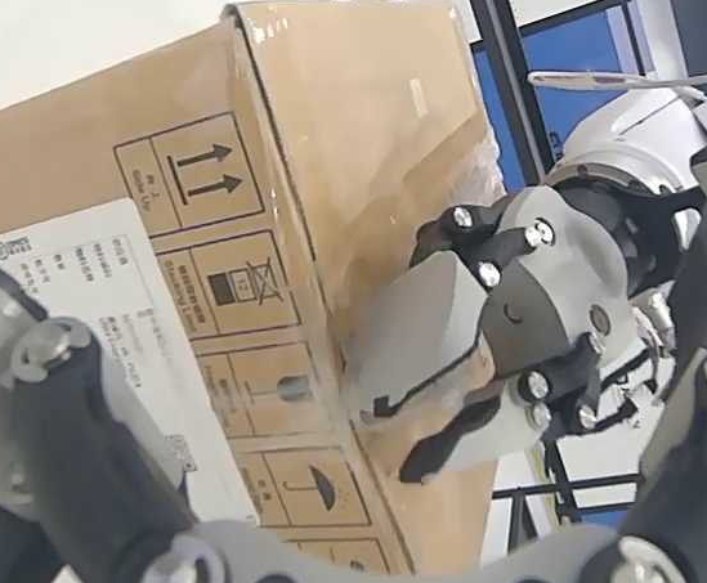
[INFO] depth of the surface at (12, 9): 28.5 centimetres
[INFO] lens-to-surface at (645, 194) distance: 25.3 centimetres
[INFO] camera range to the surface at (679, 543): 6.6 centimetres
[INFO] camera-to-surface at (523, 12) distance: 265.7 centimetres
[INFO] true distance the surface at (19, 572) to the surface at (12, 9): 28.5 centimetres
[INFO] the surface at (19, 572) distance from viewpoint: 9.0 centimetres
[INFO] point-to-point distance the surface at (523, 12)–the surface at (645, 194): 279.0 centimetres
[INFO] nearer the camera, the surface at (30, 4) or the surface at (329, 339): The surface at (329, 339)
